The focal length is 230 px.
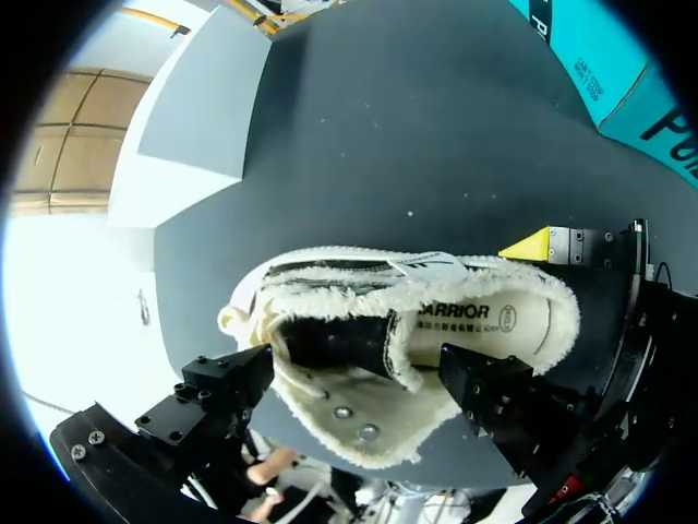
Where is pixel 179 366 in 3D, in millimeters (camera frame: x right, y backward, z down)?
(-397, -372, 221)

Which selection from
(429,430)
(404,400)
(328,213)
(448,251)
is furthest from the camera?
(328,213)

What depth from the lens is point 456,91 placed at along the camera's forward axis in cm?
14.1

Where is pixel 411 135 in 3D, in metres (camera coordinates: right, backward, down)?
(0.046, -0.162, -0.107)

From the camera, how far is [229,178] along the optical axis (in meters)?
0.229

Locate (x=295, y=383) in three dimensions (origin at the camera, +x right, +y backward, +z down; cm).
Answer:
(-3.4, -11.6, 6.5)

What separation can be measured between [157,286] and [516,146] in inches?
25.88

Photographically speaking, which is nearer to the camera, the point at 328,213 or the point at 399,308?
the point at 399,308

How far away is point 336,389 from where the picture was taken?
123 millimetres

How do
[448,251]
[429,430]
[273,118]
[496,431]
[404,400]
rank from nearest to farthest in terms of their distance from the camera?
[496,431] → [429,430] → [404,400] → [448,251] → [273,118]

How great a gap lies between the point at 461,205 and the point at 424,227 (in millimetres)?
33

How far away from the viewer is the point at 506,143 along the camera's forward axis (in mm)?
131

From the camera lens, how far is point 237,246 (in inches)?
9.68

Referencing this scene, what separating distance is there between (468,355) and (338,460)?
238mm

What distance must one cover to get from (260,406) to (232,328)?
0.619ft

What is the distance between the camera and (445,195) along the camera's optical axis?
155 millimetres

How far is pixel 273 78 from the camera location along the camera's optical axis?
0.732 feet

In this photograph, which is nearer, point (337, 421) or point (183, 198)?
point (337, 421)

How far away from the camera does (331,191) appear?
19.2 centimetres

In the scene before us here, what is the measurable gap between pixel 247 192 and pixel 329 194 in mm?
115

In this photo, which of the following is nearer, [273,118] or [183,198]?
[273,118]

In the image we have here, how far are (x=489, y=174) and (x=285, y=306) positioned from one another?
0.530 feet

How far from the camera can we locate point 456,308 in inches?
5.32
